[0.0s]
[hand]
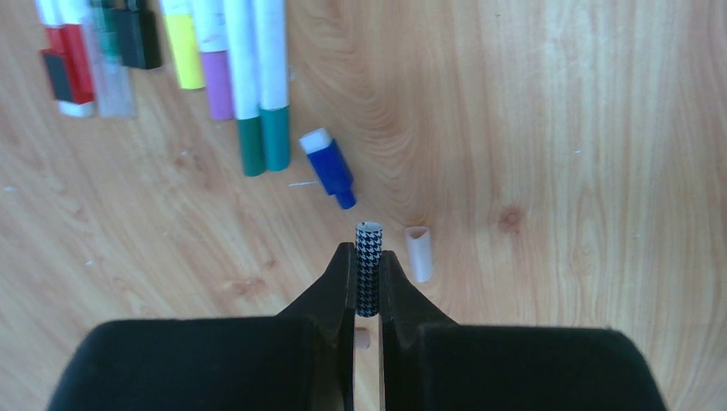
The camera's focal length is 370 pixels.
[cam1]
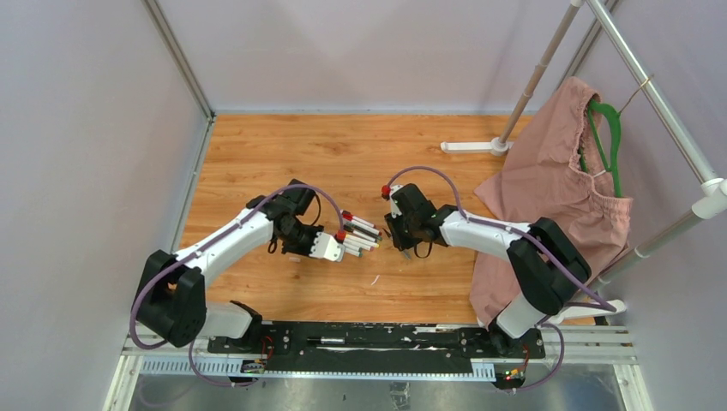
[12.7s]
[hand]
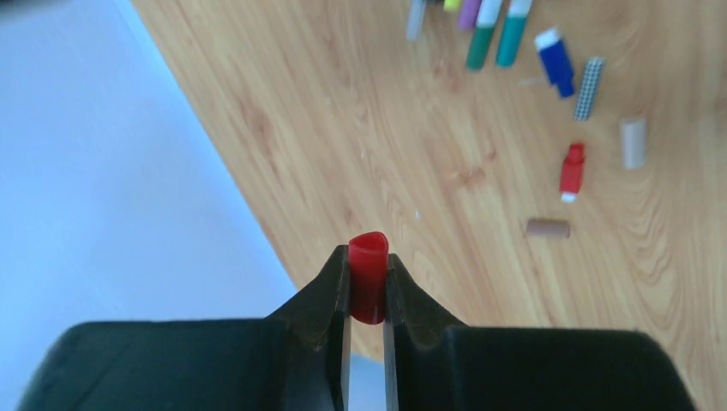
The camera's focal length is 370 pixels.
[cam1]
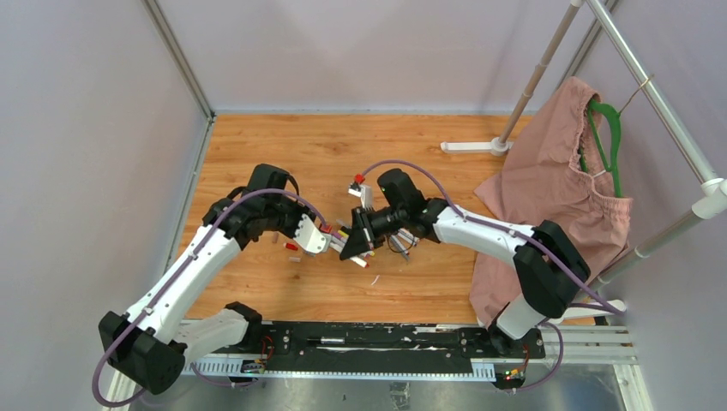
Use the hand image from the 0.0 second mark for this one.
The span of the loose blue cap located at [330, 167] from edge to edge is 0.016 metres.
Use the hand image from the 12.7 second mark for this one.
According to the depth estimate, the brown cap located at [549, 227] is 0.289 metres from the camera.
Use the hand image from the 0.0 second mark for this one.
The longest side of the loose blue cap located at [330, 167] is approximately 0.042 metres.
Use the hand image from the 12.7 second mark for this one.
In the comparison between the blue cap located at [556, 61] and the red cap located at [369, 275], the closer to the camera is the red cap.
